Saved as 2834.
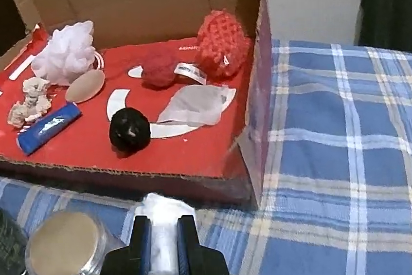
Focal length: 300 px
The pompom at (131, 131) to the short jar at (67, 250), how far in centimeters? Estimated: 13.8 centimetres.
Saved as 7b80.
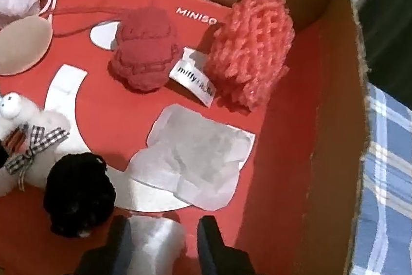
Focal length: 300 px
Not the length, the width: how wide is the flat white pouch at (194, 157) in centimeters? That'd be about 5.6 centimetres.
